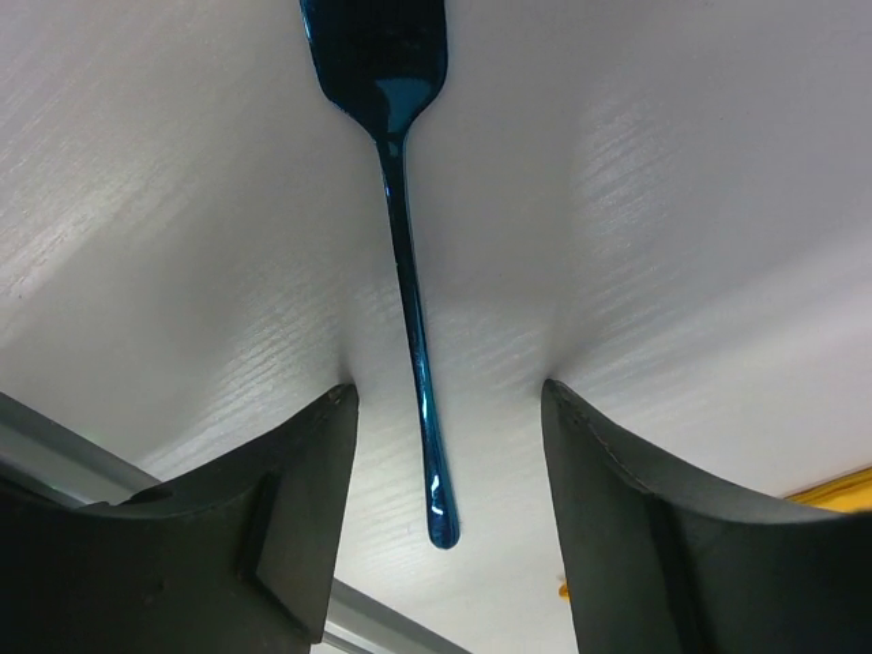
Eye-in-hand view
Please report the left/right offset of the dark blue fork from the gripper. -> Left by 1.2 cm
